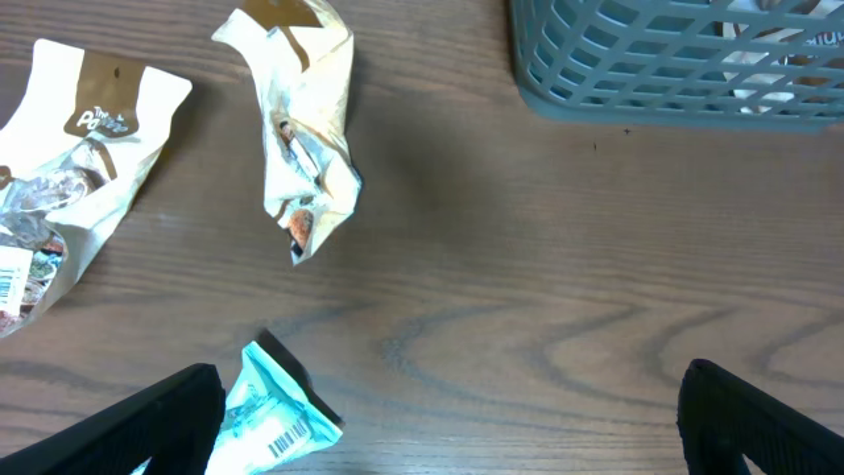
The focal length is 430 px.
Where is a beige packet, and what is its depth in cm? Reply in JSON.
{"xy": [86, 131], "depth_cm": 32.2}
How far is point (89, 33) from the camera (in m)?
0.355
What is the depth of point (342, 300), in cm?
32.1
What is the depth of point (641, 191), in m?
0.376
